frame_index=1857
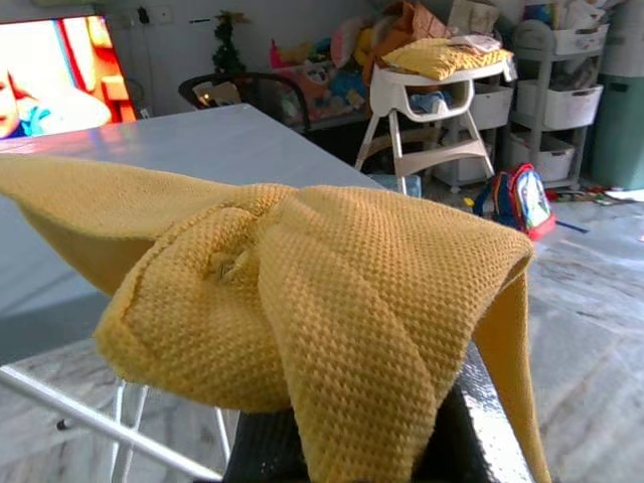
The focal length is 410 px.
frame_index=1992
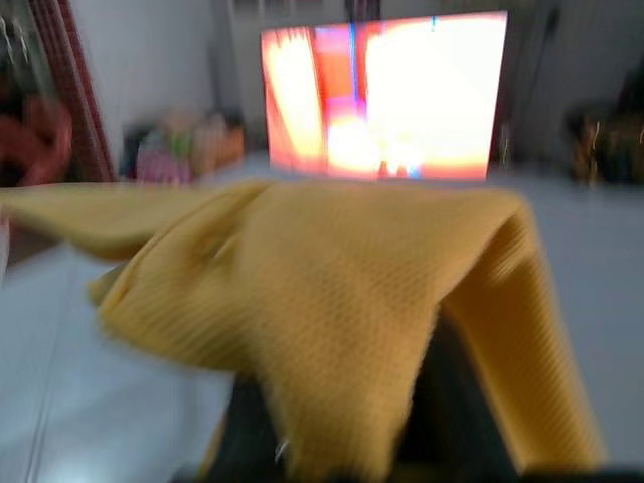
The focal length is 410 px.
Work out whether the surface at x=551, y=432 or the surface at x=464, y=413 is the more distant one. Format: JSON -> {"estimate": "surface at x=551, y=432"}
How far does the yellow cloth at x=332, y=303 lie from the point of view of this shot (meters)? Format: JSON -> {"estimate_m": 0.062}
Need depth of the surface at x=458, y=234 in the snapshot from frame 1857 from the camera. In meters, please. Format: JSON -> {"estimate_m": 0.070}
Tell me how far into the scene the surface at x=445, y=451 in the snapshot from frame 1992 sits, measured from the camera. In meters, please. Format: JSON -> {"estimate_m": 0.061}
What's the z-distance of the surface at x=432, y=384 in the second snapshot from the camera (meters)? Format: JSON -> {"estimate_m": 0.066}
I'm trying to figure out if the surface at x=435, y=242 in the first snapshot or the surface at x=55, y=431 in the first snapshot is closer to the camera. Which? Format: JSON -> {"estimate": "surface at x=435, y=242 in the first snapshot"}
